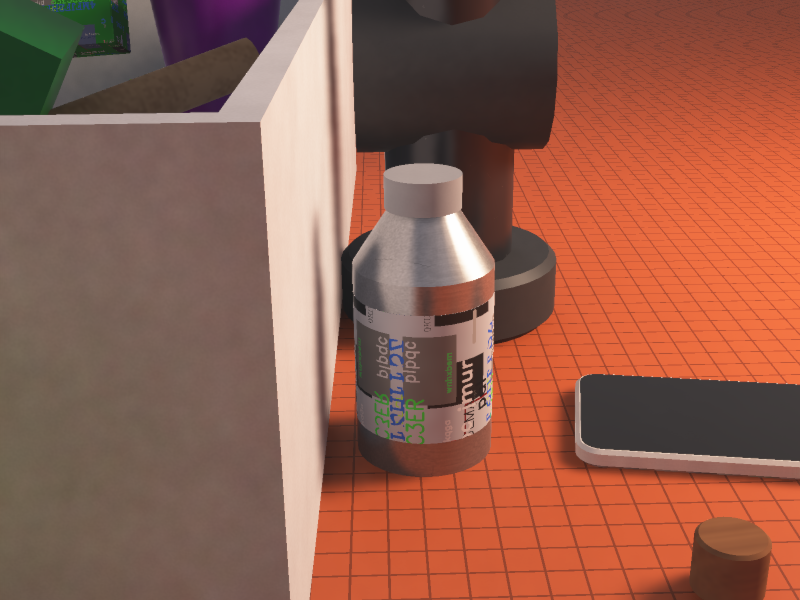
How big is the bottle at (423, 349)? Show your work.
Actual span ≈ 12.3 cm
Edges: (423, 163), (423, 476)
Span in the image = 476 - 163 = 313 px
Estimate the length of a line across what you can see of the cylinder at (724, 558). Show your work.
Actual span ≈ 2.3 cm
Edges: (692, 555), (769, 563)
Span in the image = sqrt((769 - 692)^2 + (563 - 555)^2) = 77 px
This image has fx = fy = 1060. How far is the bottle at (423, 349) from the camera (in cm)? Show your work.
Depth = focal length * actual span / span in the image = 1060 * 12.3 / 313 = 41.7 cm
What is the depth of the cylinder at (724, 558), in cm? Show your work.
Depth = focal length * actual span / span in the image = 1060 * 2.3 / 77 = 31.7 cm
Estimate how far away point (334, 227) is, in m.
0.531
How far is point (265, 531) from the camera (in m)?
0.280
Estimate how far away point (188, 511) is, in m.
0.278
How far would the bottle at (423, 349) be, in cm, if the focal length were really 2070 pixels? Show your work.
Depth = focal length * actual span / span in the image = 2070 * 12.3 / 313 = 81.3 cm
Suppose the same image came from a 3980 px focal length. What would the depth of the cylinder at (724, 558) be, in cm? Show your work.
Depth = focal length * actual span / span in the image = 3980 * 2.3 / 77 = 118.9 cm
